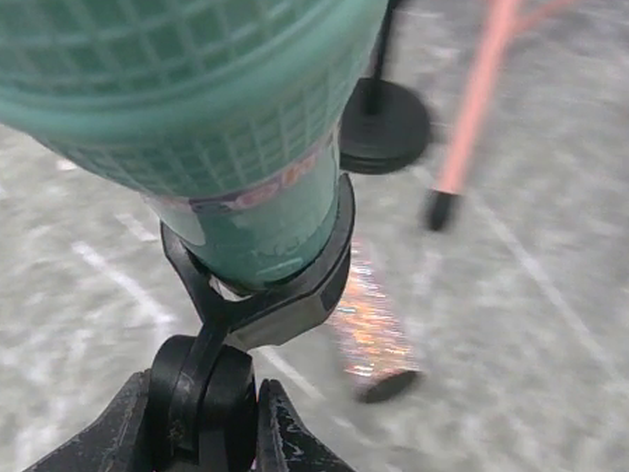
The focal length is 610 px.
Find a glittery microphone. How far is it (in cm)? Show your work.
Pixel: (381, 367)
Opposite edges: (336, 336), (389, 311)
Apparent size = √((389 − 336)² + (336 − 311)²) = 59 px
Physical size ≈ 3.4 cm
Distance = focal length × physical size / apparent size = 610 × 3.4 / 59 = 35.2 cm
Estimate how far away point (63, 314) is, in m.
0.401
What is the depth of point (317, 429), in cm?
34.9
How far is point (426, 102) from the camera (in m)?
0.523
